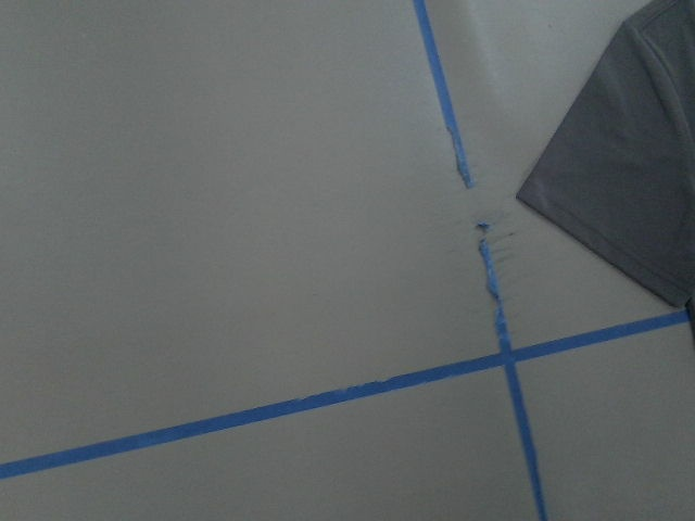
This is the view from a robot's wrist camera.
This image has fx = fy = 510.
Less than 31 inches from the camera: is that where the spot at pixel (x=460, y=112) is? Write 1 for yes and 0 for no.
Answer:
1
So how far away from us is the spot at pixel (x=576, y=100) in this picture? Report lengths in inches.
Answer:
Approximately 18.3 inches
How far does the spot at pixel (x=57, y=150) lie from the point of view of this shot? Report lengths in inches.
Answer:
Approximately 16.0 inches
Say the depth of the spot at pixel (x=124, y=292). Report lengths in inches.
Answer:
Approximately 15.3 inches
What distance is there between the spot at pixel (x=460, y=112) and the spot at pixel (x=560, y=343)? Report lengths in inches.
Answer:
Approximately 8.6 inches
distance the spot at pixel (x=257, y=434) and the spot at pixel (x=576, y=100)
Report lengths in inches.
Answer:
Approximately 15.9 inches
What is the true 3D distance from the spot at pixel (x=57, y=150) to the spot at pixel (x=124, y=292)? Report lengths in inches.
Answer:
Approximately 5.1 inches
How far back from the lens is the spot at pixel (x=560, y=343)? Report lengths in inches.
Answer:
Approximately 16.5 inches
